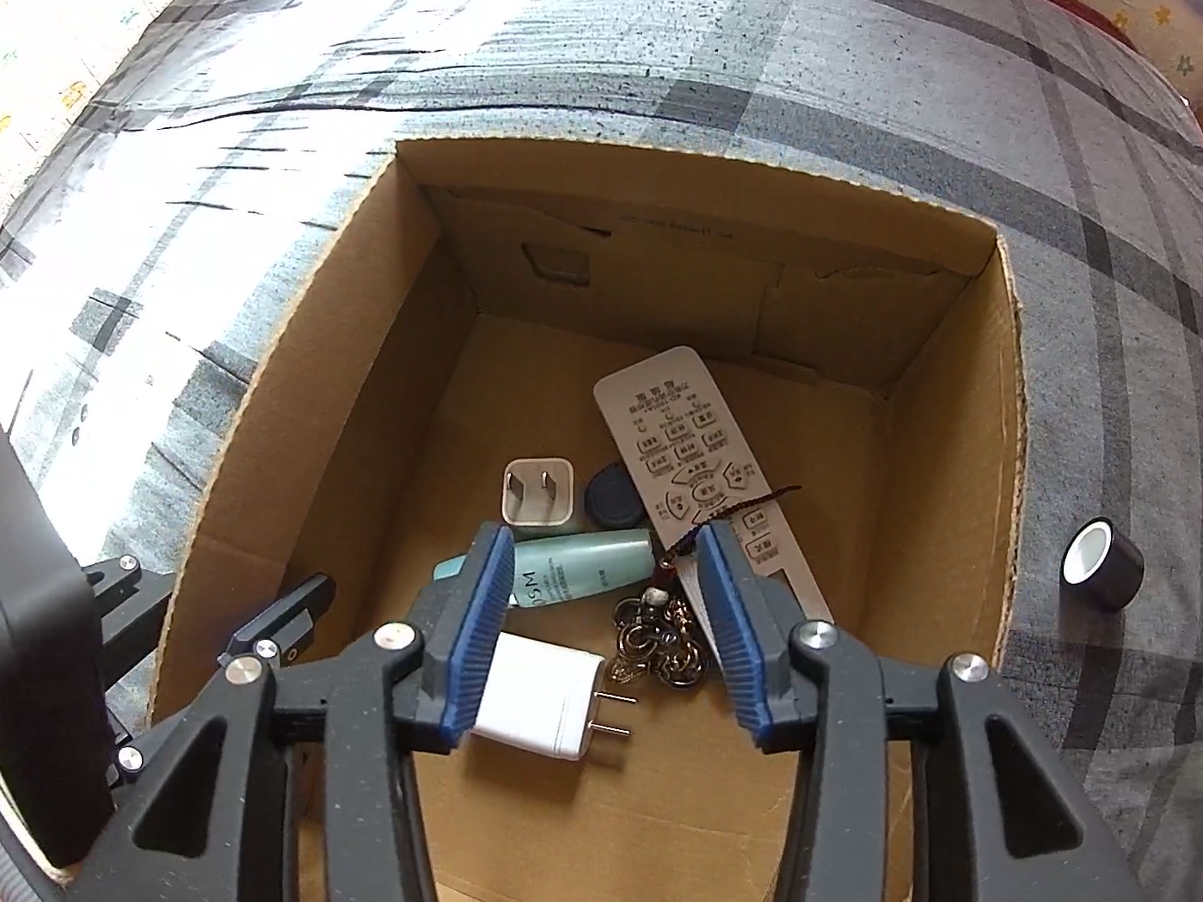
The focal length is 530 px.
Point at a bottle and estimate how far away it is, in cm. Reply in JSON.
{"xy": [557, 568], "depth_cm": 18.6}
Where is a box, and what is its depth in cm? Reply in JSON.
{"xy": [490, 277], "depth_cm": 23.6}
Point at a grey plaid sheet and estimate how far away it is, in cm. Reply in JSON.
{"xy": [830, 21], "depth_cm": 36.0}
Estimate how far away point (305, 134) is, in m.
0.376
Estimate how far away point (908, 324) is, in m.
0.175
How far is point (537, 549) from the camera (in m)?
0.189
